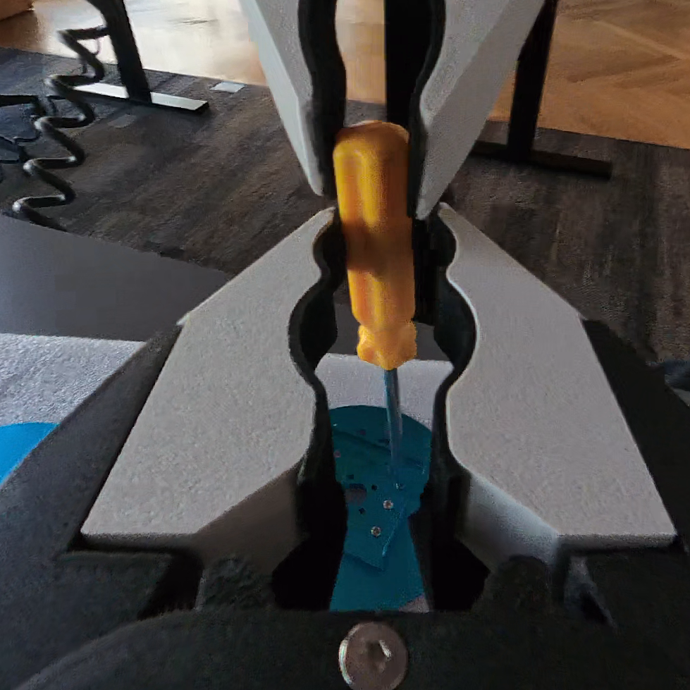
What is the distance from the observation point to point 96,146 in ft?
6.209

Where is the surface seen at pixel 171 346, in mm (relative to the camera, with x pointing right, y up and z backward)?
(-27, 1, -94)

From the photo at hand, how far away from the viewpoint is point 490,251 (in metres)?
0.109

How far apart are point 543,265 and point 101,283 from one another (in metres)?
1.219

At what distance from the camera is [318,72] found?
103 mm

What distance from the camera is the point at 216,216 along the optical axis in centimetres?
158.2

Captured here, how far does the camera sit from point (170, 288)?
1.039ft

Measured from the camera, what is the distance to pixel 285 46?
10.2cm

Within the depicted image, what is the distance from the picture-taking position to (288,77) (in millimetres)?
105

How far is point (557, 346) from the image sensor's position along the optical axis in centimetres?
8.8

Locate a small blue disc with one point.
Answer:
(377, 465)

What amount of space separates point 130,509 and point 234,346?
29 mm

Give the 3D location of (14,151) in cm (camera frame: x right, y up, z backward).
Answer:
(-98.7, 59.8, -172.0)
